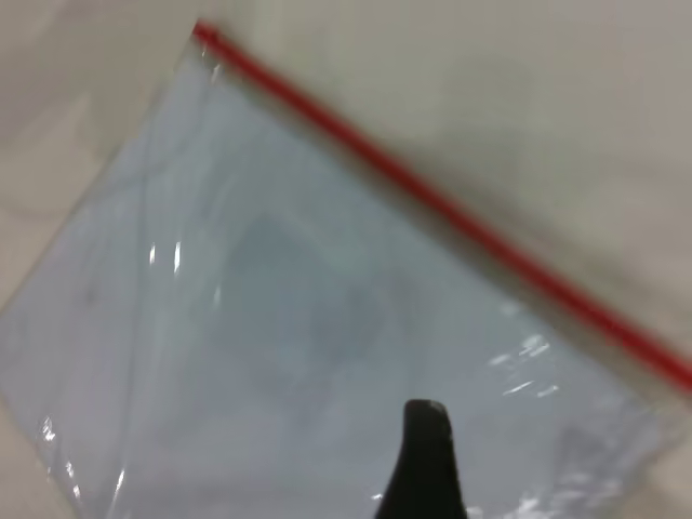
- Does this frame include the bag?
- Yep.
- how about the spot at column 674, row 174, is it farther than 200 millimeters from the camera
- Yep.
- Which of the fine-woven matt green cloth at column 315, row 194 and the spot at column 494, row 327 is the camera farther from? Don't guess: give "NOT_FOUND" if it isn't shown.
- NOT_FOUND
